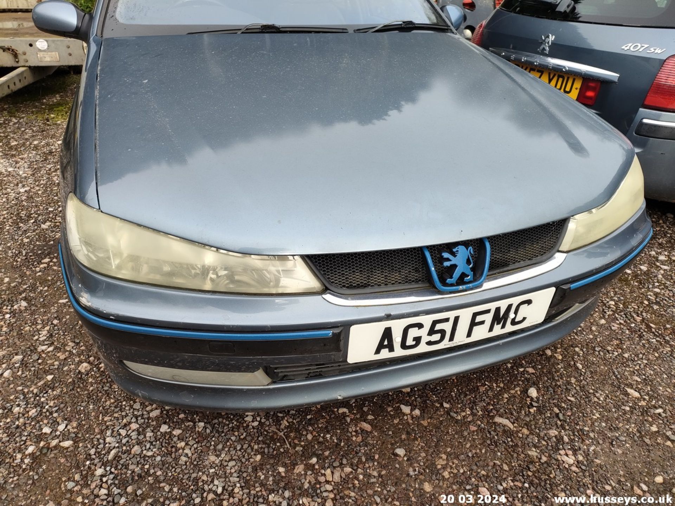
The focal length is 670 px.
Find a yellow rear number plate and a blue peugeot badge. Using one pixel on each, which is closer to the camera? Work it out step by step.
Yellow rear number plate: pixel (555, 79), depth ~ 329.0 cm
Blue peugeot badge: pixel (458, 264), depth ~ 173.1 cm
Comparison: 173.1 < 329.0
Closer to the camera: blue peugeot badge
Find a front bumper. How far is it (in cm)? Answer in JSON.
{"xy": [313, 331], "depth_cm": 167.2}
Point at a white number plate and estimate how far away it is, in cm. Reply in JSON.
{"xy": [446, 329], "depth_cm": 179.1}
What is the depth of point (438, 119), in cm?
203.8
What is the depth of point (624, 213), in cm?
203.1
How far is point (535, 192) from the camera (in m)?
1.830
